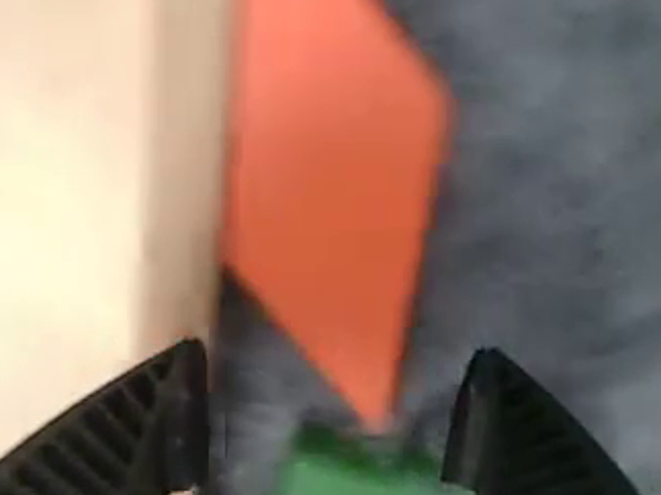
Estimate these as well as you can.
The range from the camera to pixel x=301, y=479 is 12.9 cm.
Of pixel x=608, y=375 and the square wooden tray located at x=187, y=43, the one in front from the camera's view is the square wooden tray located at x=187, y=43.
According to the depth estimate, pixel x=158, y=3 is 10.3 cm from the camera.
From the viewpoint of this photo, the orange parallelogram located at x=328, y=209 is 11.5 cm away.
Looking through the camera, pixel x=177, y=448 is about 10.8 cm away.
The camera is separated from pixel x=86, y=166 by 11.8 cm.
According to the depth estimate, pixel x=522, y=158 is 12.2 cm from the camera.
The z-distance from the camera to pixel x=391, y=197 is 11.5 cm.
